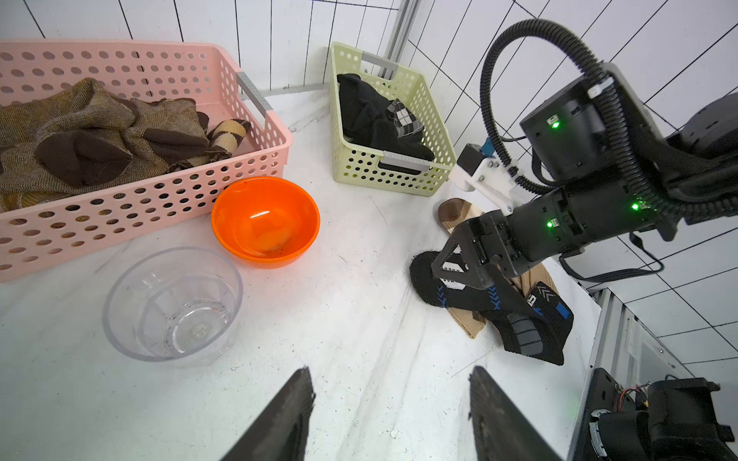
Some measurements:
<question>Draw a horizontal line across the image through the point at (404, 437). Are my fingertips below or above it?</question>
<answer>Above.</answer>
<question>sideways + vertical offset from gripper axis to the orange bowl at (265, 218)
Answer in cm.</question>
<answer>Left: 15 centimeters, down: 5 centimeters.</answer>
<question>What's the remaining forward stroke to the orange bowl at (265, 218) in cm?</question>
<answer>About 24 centimeters.</answer>
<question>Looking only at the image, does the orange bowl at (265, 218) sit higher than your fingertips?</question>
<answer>Yes.</answer>
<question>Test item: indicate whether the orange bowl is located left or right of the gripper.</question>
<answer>Left.</answer>
